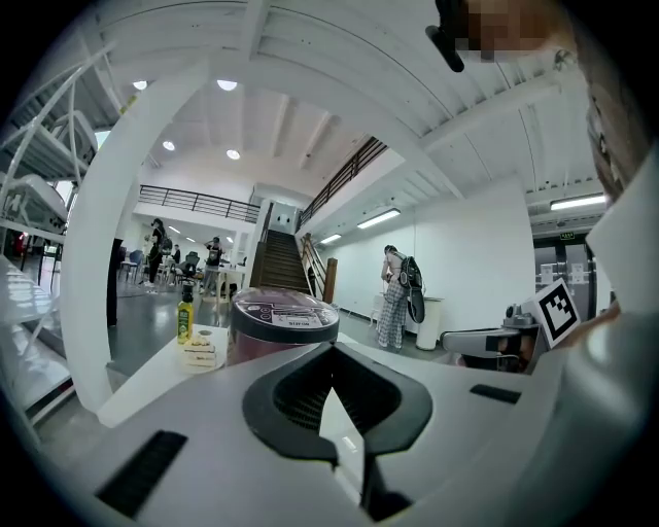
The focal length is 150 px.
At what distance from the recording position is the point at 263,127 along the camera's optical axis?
4.62m

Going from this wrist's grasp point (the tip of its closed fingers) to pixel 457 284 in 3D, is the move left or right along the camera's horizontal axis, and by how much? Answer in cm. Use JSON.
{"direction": "right", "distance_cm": 198.7}

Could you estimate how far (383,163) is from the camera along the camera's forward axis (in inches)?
80.42

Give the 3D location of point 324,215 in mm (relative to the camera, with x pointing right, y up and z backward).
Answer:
(-109, 1311, -3930)

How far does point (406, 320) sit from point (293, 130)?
7361 mm

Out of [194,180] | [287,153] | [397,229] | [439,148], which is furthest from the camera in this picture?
[287,153]

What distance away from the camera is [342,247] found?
530.3 cm

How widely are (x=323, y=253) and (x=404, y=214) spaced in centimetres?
334.0

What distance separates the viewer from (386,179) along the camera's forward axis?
211.3 cm

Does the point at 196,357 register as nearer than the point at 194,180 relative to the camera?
Yes

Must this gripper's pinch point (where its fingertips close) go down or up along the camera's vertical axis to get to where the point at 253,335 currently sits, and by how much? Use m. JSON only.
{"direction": "down", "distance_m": 0.068}

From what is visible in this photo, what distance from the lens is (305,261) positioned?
4.83 metres

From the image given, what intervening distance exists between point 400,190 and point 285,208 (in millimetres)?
6505

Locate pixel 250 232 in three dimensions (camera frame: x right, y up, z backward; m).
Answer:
(-3.294, 1.423, -6.059)

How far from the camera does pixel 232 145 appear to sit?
209.51 inches

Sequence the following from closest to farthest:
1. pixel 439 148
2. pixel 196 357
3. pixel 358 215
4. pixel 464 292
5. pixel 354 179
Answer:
pixel 196 357, pixel 439 148, pixel 464 292, pixel 354 179, pixel 358 215

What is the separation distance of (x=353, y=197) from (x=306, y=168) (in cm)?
587.3

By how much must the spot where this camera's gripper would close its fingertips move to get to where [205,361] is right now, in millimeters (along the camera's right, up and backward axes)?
(-365, -225, -226)

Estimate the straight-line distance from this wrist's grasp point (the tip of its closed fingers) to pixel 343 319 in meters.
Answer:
3.67

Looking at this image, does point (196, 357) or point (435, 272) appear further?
point (435, 272)

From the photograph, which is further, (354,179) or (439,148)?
(354,179)

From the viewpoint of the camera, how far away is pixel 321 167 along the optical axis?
22.542 feet

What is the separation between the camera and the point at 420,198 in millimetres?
2646

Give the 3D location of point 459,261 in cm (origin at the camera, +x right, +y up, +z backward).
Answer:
(205.3, 6.1, -202.1)

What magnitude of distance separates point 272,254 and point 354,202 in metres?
2.99

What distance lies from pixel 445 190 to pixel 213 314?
4565 mm

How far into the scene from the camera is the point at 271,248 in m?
4.98
